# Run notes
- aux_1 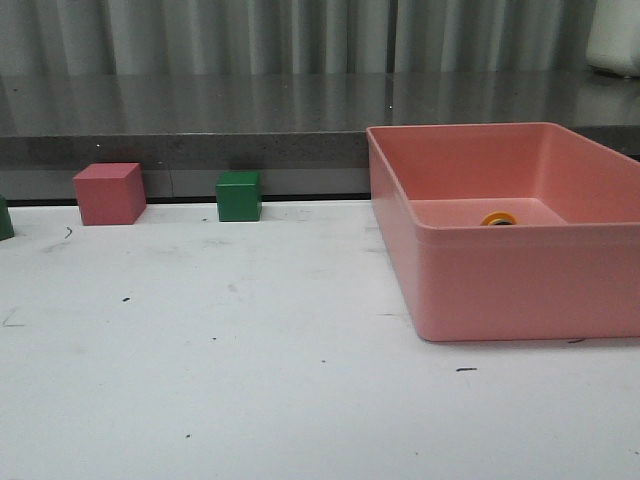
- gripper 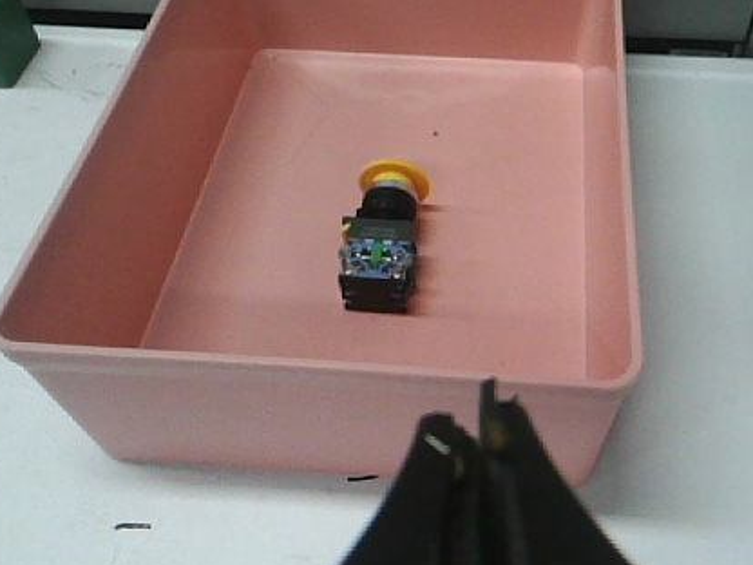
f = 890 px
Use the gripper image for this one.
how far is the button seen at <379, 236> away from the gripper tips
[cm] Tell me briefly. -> From the fingertips, the distance to the button seen at <379, 236> comes to 33.1 centimetres.
